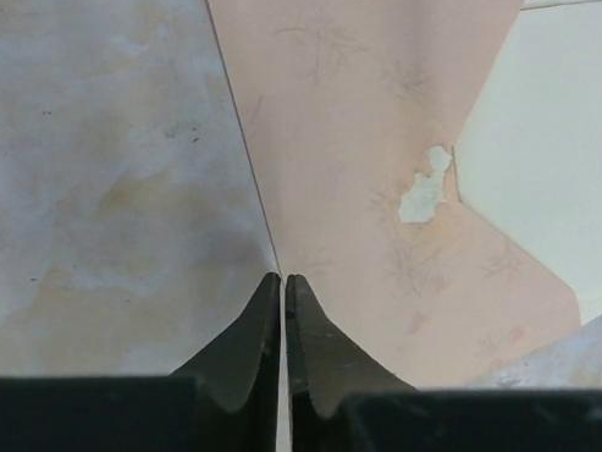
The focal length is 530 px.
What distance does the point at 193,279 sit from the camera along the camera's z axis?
15.3 cm

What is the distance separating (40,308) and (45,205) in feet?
0.093

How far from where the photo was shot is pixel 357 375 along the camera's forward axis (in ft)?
0.280

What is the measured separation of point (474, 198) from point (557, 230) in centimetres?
4.0

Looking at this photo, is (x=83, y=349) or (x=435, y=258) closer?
(x=83, y=349)

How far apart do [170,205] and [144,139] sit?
0.019m

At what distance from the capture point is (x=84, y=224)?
139 mm

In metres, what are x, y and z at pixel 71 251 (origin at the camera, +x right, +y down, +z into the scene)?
(-0.062, 0.007, 0.139)

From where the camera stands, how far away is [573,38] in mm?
174

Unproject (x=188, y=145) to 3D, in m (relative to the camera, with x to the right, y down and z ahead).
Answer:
(-0.031, -0.022, 0.143)

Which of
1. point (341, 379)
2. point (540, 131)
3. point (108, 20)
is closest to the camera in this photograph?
point (341, 379)

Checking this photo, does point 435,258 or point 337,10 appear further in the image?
point 435,258

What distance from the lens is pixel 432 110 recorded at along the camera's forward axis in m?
0.166

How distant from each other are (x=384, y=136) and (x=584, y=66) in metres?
0.076

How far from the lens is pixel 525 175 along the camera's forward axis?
0.603 feet

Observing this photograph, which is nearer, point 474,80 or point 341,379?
point 341,379

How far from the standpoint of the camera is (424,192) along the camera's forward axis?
0.566 feet

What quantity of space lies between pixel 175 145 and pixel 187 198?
1.5cm

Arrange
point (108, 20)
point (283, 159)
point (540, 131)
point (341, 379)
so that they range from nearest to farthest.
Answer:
point (341, 379) → point (108, 20) → point (283, 159) → point (540, 131)

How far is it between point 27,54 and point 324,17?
0.078 m

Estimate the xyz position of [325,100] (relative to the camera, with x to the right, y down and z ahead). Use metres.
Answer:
(0.007, -0.036, 0.153)

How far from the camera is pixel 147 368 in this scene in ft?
0.508

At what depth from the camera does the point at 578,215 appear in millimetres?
197
